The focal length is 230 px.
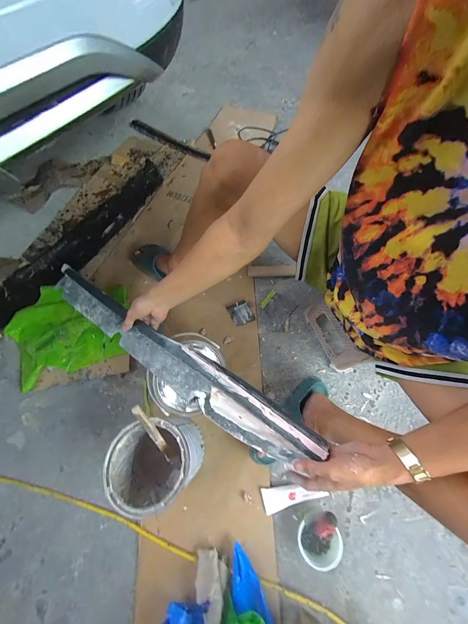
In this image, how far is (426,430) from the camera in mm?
324

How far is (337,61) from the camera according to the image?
0.610 ft

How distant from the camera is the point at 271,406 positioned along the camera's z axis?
419mm

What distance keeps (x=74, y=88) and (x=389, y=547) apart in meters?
1.240

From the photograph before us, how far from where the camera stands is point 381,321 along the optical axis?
0.369m

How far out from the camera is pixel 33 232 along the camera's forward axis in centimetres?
103.3

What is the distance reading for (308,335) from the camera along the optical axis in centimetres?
74.0

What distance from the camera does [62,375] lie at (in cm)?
71.4

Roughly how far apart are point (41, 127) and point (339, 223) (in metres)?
0.665

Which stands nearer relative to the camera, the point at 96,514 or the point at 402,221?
the point at 402,221

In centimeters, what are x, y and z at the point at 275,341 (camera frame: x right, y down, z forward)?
(13.2, 9.4, 73.7)

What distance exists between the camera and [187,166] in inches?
40.90

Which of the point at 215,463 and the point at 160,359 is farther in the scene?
the point at 215,463

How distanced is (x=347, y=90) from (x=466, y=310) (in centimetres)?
25.2

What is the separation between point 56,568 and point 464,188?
100.4 centimetres

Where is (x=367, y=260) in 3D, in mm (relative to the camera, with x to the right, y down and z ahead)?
(186, -72, 320)

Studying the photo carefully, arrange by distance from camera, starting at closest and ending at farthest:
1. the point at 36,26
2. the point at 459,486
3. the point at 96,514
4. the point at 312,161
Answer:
the point at 312,161, the point at 459,486, the point at 36,26, the point at 96,514

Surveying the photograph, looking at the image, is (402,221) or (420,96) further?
(402,221)

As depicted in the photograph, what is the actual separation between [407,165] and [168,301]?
1.334ft

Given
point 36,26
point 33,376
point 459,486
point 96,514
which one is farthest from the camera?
point 33,376

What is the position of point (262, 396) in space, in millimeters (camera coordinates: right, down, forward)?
(53, 159, 431)

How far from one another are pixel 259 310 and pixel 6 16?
0.765 m

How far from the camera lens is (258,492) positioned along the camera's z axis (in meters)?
0.577
